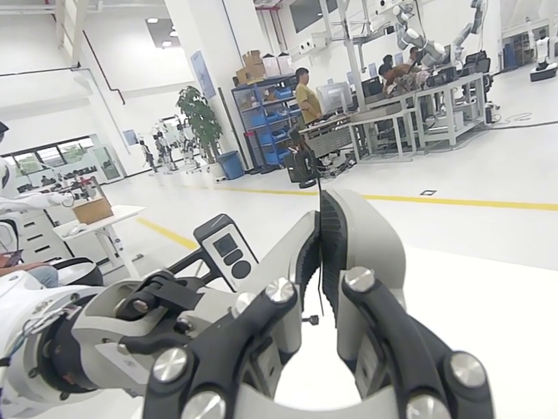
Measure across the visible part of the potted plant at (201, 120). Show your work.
Actual span ≈ 130.7 cm
Edge pixels: (185, 88), (219, 153)
Span in the image = √((219 − 185)² + (153 − 88)²) = 73 px
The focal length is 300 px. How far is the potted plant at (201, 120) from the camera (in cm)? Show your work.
Depth = focal length × actual span ÷ span in the image = 300 × 130.7 ÷ 73 = 537.1 cm
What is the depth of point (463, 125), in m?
4.001
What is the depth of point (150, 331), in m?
0.163
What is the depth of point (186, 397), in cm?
6.5
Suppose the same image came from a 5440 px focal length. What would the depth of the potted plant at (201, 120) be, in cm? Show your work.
Depth = focal length × actual span ÷ span in the image = 5440 × 130.7 ÷ 73 = 9739.8 cm
